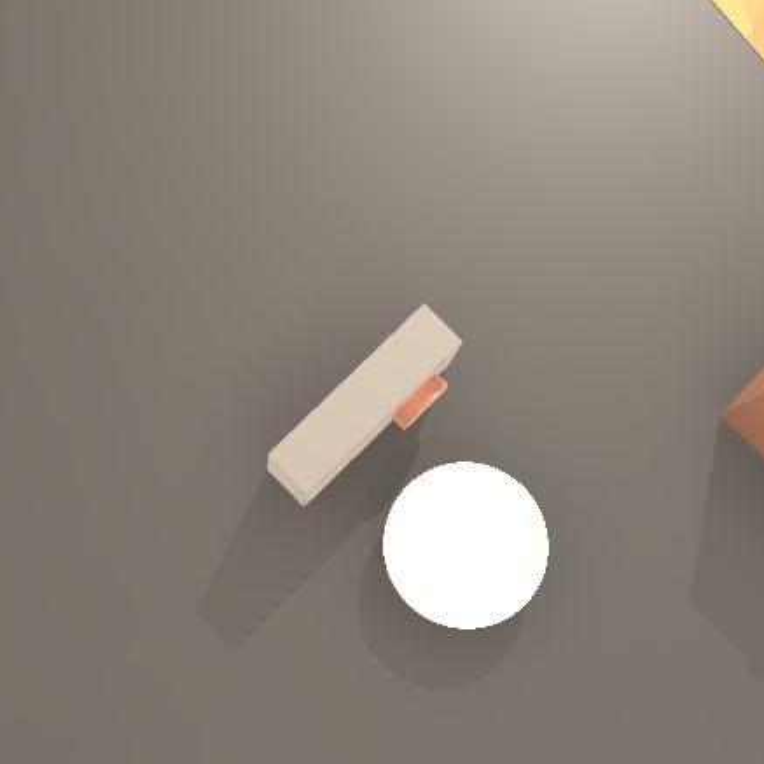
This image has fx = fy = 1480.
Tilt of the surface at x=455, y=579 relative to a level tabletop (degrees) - 0°
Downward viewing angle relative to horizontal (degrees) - 79°
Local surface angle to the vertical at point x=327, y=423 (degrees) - 90°
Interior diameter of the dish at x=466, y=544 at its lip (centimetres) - 6 centimetres
